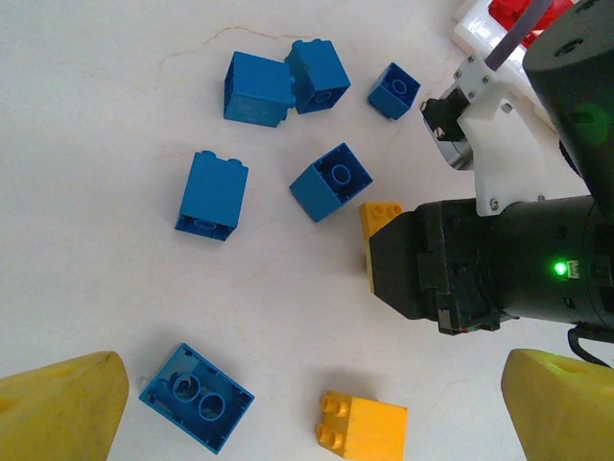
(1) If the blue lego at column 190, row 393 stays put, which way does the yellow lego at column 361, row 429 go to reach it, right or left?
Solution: left
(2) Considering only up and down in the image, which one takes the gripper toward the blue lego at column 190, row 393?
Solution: down
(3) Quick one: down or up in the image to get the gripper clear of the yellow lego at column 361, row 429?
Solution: up
